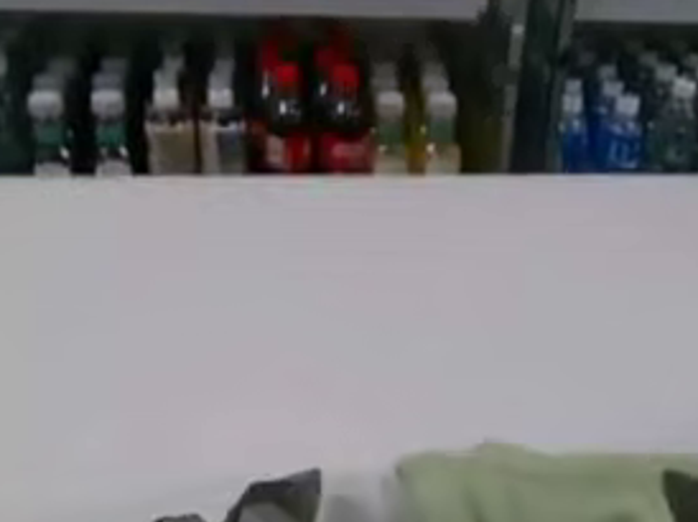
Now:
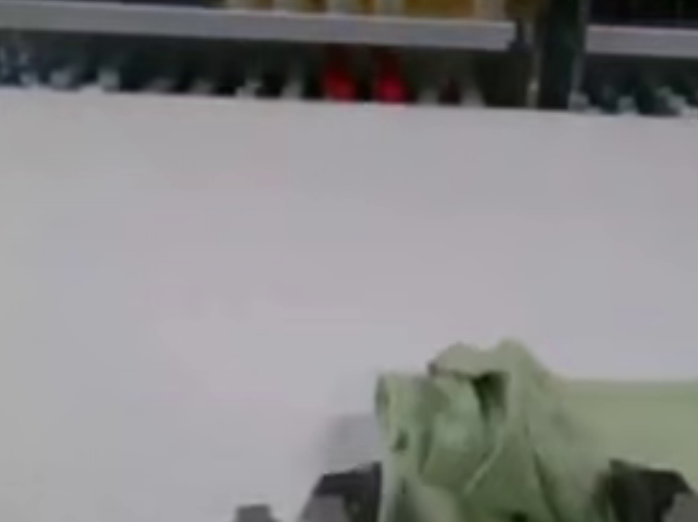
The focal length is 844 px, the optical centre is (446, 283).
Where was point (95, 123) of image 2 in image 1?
out of view
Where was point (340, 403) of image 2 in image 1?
out of view
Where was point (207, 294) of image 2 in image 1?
out of view
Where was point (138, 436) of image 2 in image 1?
out of view
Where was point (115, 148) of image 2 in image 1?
out of view
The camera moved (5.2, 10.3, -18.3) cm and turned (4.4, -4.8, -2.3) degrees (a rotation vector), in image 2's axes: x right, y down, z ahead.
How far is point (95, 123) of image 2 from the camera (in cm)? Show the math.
In image 1: out of view, so can't triangulate
Estimated depth: about 50.8 cm
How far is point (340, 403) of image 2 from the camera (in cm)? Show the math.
In image 1: out of view, so can't triangulate
Estimated depth: about 28.5 cm
